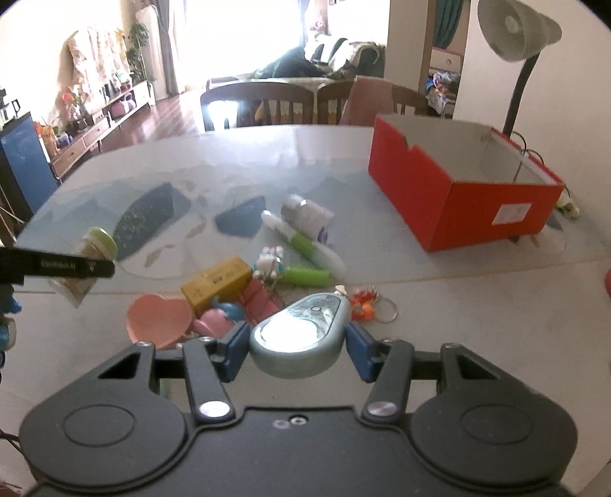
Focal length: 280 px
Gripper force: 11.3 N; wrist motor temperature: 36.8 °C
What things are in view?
A gripper, a pale rounded object, a red box, a lamp, a pink bowl, a yellow block, a key ring, a table and chairs are in view.
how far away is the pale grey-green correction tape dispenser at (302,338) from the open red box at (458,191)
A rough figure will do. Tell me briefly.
Somewhere around 24 cm.
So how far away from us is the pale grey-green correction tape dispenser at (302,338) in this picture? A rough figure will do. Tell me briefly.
Looks like 12 cm.
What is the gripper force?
The gripper force is 11.3 N.
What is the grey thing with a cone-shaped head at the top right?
A desk lamp.
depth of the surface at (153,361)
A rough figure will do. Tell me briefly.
The depth is 7 cm.
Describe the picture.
A black gripper holds a pale rounded object above a table scattered with small items, with a living room behind.
